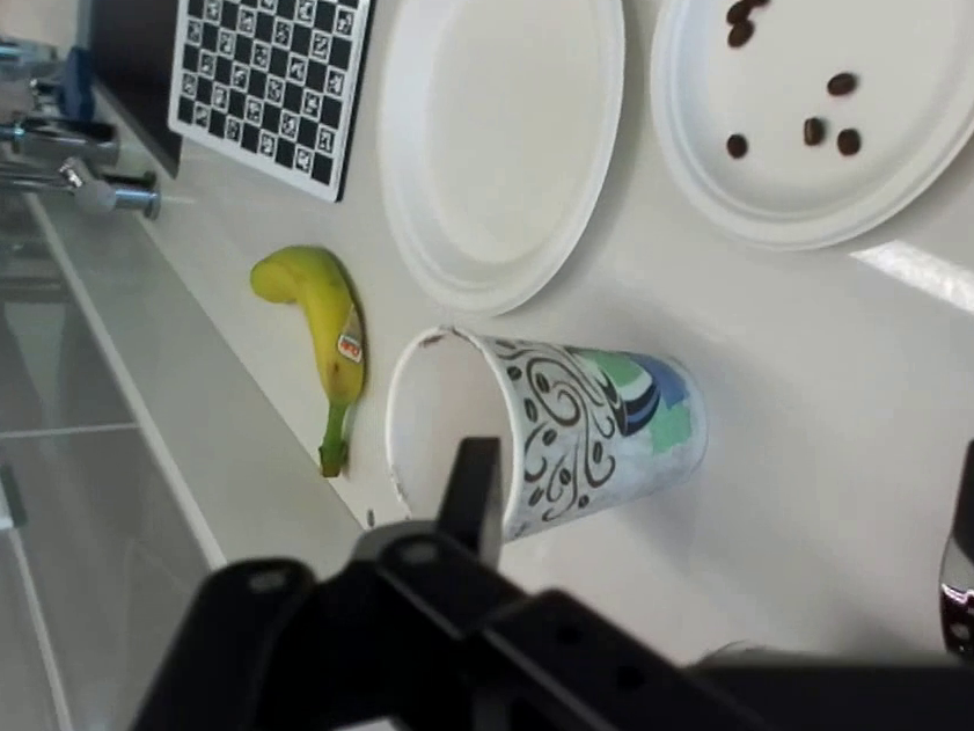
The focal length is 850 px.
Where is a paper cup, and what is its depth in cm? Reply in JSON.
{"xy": [593, 411], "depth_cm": 31.4}
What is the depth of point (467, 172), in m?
0.497
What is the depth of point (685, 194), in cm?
35.5
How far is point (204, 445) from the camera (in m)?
0.655
